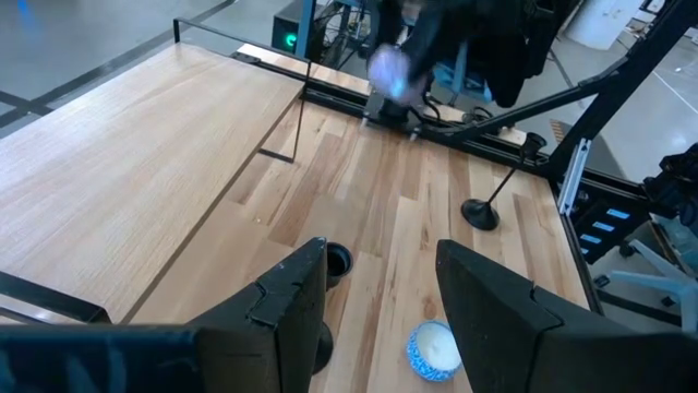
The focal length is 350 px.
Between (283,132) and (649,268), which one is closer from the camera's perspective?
(283,132)

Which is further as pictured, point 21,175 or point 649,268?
point 649,268

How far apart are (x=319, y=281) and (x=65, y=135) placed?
0.371 metres

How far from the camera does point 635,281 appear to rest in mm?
1834

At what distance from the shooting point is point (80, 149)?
32.9cm

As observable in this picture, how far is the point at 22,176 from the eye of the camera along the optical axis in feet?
0.959

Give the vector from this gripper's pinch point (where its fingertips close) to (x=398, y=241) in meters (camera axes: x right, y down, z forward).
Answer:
(0.062, 0.045, 0.428)

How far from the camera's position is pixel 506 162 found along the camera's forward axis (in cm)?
76.5

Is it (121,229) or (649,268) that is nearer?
(121,229)

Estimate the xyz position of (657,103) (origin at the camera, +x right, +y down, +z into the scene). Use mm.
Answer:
(3002, -947, 3429)

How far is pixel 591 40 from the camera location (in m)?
4.416

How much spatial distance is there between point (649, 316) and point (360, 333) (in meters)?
2.048

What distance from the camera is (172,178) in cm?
33.0

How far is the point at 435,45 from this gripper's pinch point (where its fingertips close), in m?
0.293

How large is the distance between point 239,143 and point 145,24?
2948 mm

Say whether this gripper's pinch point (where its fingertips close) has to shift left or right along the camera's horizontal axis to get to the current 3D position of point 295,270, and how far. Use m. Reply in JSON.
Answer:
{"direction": "left", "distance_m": 0.023}

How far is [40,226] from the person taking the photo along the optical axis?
0.265 m

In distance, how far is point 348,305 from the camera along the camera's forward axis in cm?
44.5

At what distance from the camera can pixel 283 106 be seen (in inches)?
18.08

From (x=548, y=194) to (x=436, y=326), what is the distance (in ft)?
1.524

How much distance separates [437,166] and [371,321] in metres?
0.376

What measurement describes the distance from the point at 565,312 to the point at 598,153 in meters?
3.402

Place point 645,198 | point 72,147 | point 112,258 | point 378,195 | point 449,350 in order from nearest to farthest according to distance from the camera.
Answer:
1. point 112,258
2. point 72,147
3. point 449,350
4. point 378,195
5. point 645,198

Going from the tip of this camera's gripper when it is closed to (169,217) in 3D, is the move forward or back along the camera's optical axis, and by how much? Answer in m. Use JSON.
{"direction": "forward", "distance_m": 0.189}

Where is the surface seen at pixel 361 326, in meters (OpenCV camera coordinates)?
(0.013, 0.154, 0.427)

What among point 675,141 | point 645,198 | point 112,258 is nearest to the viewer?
point 112,258

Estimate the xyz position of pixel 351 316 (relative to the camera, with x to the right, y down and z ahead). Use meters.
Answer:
(0.001, 0.143, 0.435)
